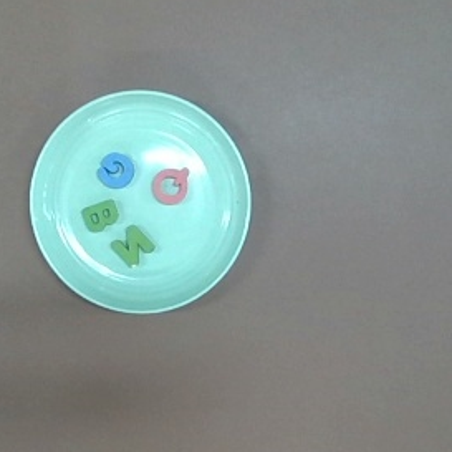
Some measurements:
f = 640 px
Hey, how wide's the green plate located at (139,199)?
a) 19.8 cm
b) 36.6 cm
a
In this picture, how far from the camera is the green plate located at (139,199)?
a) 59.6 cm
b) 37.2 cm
a
